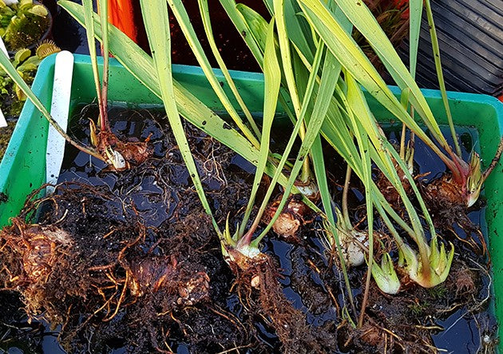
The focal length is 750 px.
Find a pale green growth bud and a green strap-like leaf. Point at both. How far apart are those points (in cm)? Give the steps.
Pale green growth bud: pixel (473, 180), depth ≈ 59.6 cm
Green strap-like leaf: pixel (267, 115), depth ≈ 52.3 cm
Difference in the image plane ≈ 17.2 cm
Depth difference = 59.6 - 52.3 = 7.3 cm
Total distance = √(difference in the image plane² + depth difference²) = √(17.2² + 7.3²) = 18.7 cm
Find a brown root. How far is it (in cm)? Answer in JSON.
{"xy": [122, 149], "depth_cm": 60.4}
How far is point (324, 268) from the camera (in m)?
0.57
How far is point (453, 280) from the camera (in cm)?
56.6
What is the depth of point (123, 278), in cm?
54.8
